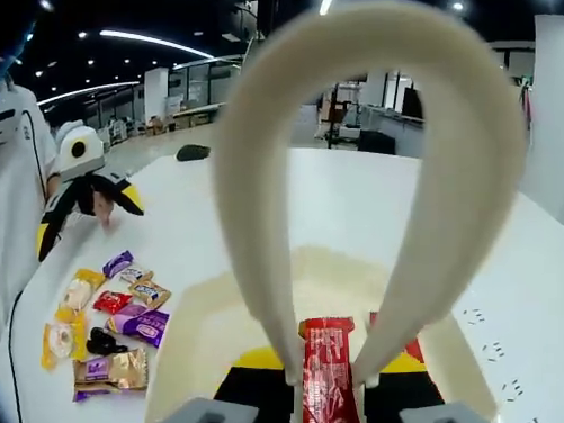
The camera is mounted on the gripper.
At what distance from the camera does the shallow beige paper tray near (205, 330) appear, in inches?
6.0 inches

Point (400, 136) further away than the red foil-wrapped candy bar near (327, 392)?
yes

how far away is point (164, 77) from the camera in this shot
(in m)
5.084 meters

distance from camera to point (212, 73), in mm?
5147 millimeters

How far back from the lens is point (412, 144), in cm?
195.8 centimeters

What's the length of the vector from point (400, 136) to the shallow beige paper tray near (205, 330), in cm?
256.2 centimeters

